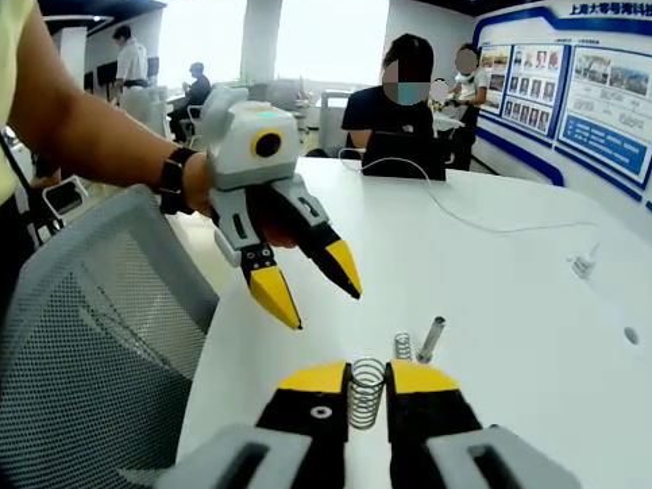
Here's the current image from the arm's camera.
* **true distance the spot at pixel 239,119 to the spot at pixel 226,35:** 4995 millimeters
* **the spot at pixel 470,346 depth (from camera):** 272 millimeters
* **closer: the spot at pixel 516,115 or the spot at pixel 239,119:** the spot at pixel 239,119
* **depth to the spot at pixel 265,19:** 3473 millimeters
